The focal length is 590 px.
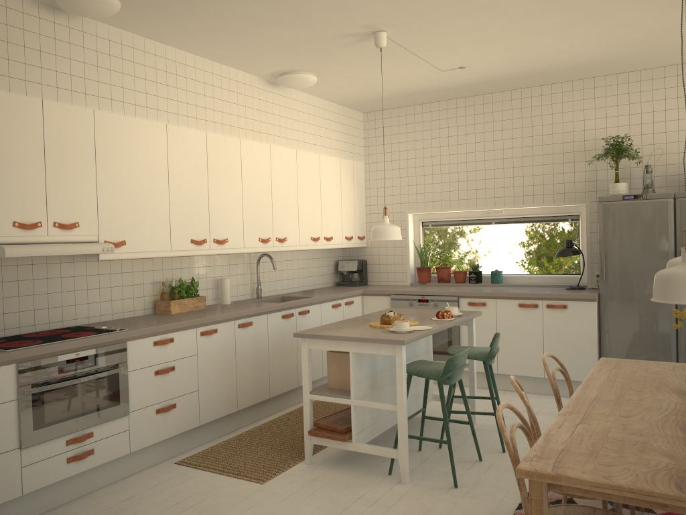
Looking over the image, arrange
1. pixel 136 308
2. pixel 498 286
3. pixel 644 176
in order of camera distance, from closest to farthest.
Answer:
1. pixel 136 308
2. pixel 644 176
3. pixel 498 286

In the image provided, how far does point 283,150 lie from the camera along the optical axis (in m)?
5.48

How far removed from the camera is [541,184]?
5.81 m

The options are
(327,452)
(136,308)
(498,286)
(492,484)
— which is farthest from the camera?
(498,286)

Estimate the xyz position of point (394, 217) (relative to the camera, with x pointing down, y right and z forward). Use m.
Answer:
(-0.40, 0.58, 6.64)

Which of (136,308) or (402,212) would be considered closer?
(136,308)

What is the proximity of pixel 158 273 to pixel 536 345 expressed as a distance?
10.9ft

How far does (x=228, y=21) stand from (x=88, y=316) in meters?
2.20

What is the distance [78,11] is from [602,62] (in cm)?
410

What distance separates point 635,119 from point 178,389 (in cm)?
452

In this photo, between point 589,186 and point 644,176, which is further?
point 589,186

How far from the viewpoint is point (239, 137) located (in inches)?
196

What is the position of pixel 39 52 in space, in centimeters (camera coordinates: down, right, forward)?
(-117, -177, 346)

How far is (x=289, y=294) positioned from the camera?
19.2ft

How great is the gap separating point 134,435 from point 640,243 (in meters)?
4.14

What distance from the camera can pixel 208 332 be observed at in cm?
427

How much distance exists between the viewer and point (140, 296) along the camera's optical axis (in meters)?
4.47

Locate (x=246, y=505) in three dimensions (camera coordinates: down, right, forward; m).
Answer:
(1.40, -0.53, 3.29)

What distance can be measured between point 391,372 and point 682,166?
3244mm

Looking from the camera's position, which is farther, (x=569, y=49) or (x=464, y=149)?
(x=464, y=149)

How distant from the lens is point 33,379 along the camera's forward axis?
315 cm

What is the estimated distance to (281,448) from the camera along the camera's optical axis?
4.14 meters

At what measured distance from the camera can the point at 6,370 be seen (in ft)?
9.98
